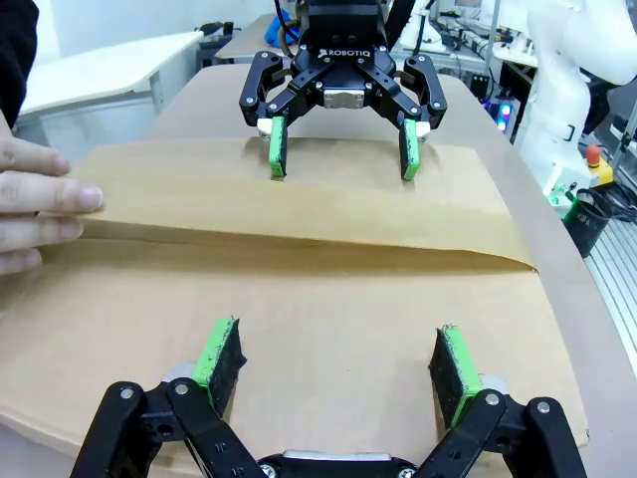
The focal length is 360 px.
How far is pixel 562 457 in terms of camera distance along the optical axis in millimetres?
63

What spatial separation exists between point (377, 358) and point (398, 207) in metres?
0.101

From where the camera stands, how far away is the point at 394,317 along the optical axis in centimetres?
16.5

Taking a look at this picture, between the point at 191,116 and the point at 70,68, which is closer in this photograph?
the point at 191,116

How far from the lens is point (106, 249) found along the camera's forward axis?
0.638 feet

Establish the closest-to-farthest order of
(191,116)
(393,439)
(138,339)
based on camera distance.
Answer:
(393,439) < (138,339) < (191,116)

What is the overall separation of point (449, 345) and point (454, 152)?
0.679ft

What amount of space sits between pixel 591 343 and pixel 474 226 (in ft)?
0.650

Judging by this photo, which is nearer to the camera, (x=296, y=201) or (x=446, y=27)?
(x=296, y=201)

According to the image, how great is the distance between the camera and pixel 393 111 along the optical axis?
251 mm

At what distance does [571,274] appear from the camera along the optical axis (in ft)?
1.058

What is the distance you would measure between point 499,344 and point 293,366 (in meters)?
0.095

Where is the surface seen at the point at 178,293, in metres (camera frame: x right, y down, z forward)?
(-0.070, 0.024, 0.169)

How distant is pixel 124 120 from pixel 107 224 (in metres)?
1.659

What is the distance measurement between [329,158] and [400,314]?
0.140 m

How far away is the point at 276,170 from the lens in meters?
0.237

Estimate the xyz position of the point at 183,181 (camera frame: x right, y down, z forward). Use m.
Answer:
(-0.084, -0.039, 0.212)

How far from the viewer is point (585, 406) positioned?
8.64 inches

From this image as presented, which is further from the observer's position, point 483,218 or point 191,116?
point 191,116

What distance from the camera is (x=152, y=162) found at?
25.4 cm

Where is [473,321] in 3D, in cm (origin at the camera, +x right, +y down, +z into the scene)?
(7.4, 3.7, 16.0)

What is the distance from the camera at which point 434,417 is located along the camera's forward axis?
5.00 inches

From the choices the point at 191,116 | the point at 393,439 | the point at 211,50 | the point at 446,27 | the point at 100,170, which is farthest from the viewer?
the point at 211,50
